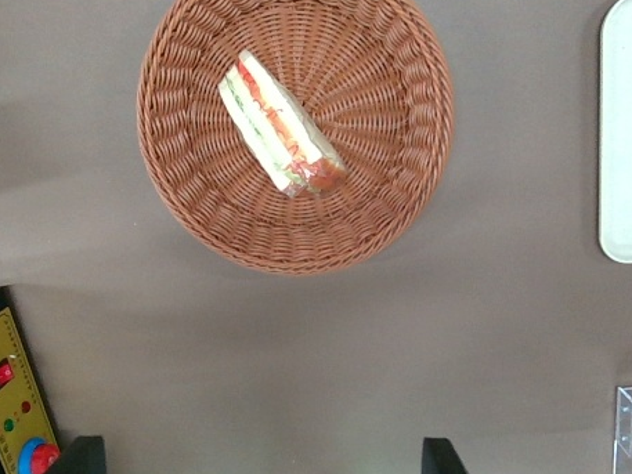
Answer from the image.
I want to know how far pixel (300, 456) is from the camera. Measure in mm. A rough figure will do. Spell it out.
six hundred sixty-nine millimetres
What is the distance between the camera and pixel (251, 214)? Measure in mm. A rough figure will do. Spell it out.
five hundred seventy-one millimetres
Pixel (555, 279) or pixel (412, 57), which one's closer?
pixel (412, 57)
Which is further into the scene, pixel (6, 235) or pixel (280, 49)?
pixel (6, 235)
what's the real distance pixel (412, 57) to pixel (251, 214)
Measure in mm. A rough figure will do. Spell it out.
two hundred twenty-two millimetres
